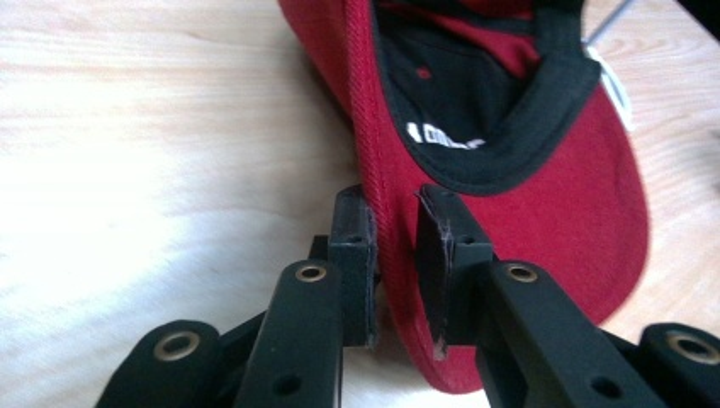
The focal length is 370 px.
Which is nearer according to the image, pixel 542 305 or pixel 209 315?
pixel 542 305

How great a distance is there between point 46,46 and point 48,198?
0.071 metres

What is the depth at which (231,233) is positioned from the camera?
5.38 inches

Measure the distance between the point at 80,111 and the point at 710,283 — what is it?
0.339 m

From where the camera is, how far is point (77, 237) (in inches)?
4.66

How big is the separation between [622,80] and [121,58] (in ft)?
1.224

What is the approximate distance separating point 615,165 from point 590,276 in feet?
0.305

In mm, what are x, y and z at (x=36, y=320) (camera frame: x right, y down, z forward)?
(-93, 34, 105)

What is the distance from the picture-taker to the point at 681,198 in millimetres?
257

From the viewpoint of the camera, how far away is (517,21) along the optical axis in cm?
24.6

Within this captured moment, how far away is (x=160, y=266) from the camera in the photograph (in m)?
0.123

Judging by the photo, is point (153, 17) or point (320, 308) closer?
point (320, 308)

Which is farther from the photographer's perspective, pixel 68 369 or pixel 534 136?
pixel 534 136

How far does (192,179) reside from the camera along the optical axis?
0.465 ft

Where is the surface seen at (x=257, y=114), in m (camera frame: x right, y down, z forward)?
(-0.046, -0.040, 0.167)

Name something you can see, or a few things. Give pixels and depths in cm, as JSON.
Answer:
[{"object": "cap", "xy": [544, 196], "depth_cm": 20.7}]

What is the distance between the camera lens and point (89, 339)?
0.107 m

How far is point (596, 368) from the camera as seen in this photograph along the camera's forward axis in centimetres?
5.0
